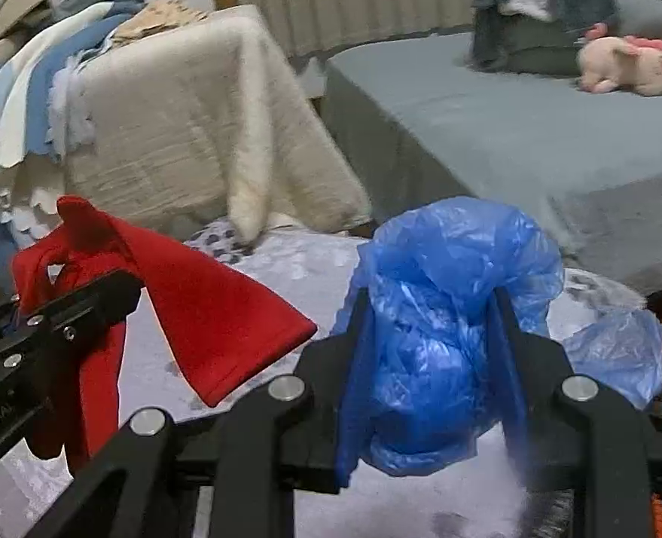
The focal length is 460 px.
distance from the point at (x=45, y=55) to the point at (x=449, y=347) (mm): 754
distant one of the point at (x=449, y=347), the point at (x=236, y=191): point at (x=236, y=191)
the point at (x=214, y=198) camera depth (mm): 735
the point at (x=593, y=41) camera distance (mm): 1002
